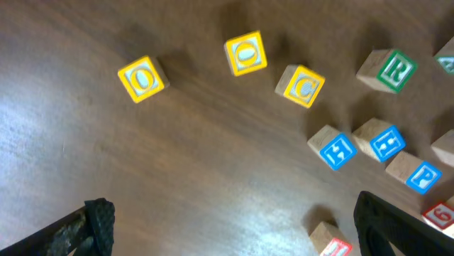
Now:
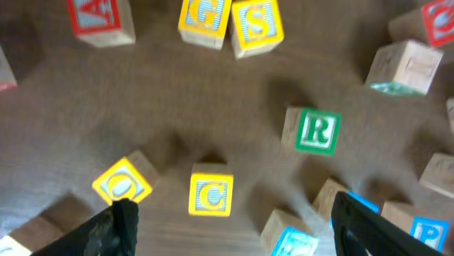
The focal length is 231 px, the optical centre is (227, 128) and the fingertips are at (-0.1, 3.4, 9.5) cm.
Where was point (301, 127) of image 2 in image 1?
[387, 63]
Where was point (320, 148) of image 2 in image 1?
[391, 85]
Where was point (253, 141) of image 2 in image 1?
[336, 68]
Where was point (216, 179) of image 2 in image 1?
[313, 77]
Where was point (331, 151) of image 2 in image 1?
[398, 89]
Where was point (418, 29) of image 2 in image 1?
out of view
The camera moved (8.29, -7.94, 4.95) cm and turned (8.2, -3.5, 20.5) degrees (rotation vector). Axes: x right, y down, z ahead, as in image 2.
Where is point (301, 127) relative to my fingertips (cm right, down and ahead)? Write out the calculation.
In image 1: (387, 63)
Lens distortion: small
With the camera's turn undone = (387, 63) rotated by (-8.2, 3.5, -20.5) degrees = (373, 42)
Parallax in y = 42 - 127 = -85 px
Pixels from centre = 42 - 128 = -86 px
Depth = (focal length * move down - pixels from centre * move ahead) / parallax = (231 * (-7.94) - (-86) * 4.95) / (-85) = (-1834.14 - (-425.7)) / (-85) = -1408.44 / (-85) = 16.6 cm
Right of the camera = (x - centre x) * depth / focal length = (301 - 227) * 16.6 / 231 = 5.3 cm
Down from the camera = (y - centre y) * depth / focal length = (127 - 128) * 16.6 / 231 = -0.1 cm
Offset = (right, down, depth) - fingertips = (5.3, -0.1, 16.6) - (-0.1, 3.4, 9.5) = (5.4, -3.5, 7.1) cm
Would the fingertips close on that exact spot? no
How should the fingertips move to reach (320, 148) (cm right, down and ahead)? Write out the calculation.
In image 1: (391, 85)
Lens distortion: small
With the camera's turn undone = (391, 85) rotated by (-8.2, 3.5, -20.5) degrees = (386, 59)
Parallax in y = 59 - 148 = -89 px
Pixels from centre = 59 - 128 = -69 px
Depth = (focal length * move down - pixels from centre * move ahead) / parallax = (231 * (-7.94) - (-69) * 4.95) / (-89) = (-1834.14 - (-341.55)) / (-89) = -1492.59 / (-89) = 16.8 cm
Right of the camera = (x - centre x) * depth / focal length = (320 - 227) * 16.8 / 231 = 6.8 cm
Down from the camera = (y - centre y) * depth / focal length = (148 - 128) * 16.8 / 231 = 1.5 cm
Offset = (right, down, depth) - fingertips = (6.8, 1.5, 16.8) - (-0.1, 3.4, 9.5) = (6.9, -1.9, 7.3) cm
Would the fingertips close on that exact spot? no
